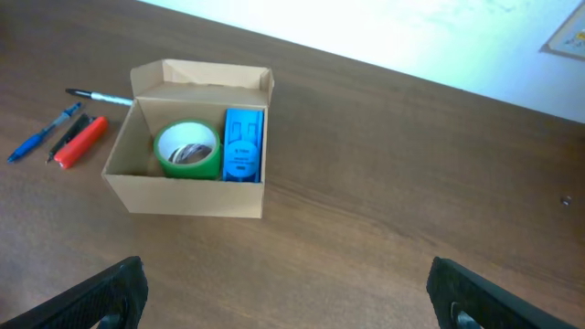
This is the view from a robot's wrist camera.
Question: Give the lateral move that would center the gripper on the blue case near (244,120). (in mm)
Answer: 69 millimeters left

Question: Is the green tape roll left or right of the gripper, and by how much (mm)?
Answer: 154 millimeters left

Question: Give me the range from the camera to the box near (184,90). (in mm)
Answer: 478 millimeters

Question: Could you tell me how far to the left or right the box near (184,90) is from the fingers (mm)?
Answer: 174 millimeters left

Question: how far ahead of the gripper tips is the blue case along its axis
(in mm)
Answer: 353 millimeters

Question: How far ahead of your fingertips is the green tape roll, counting only the way the gripper faces (mm)?
Answer: 346 millimeters

